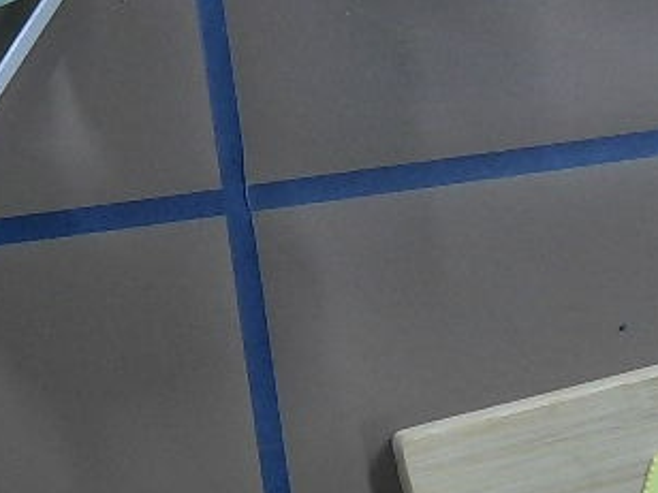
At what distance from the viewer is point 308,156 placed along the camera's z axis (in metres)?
0.373

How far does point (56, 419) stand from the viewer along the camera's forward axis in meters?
0.356

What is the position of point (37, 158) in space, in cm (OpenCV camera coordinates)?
(-10.7, -3.2, 36.5)

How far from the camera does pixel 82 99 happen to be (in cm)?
36.8

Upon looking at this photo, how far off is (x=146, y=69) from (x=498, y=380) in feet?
0.570

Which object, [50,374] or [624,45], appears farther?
[624,45]

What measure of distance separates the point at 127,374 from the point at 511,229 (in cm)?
15.2

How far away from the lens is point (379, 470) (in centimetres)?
36.3

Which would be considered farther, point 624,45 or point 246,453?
point 624,45

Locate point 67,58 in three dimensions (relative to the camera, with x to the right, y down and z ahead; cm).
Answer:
(-9.6, -6.9, 36.9)

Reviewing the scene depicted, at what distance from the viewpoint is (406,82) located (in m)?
0.378

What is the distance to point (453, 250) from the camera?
374 millimetres

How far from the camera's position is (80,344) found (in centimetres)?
35.9

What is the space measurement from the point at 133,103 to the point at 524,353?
0.172 meters

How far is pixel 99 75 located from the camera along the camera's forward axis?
369mm

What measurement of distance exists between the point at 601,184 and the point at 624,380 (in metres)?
0.074

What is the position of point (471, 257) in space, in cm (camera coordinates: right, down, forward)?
(5.3, 0.4, 37.4)

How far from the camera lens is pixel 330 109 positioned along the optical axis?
375 millimetres

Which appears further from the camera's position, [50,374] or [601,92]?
[601,92]

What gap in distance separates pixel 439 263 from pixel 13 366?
0.161m

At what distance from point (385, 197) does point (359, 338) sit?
0.174 feet
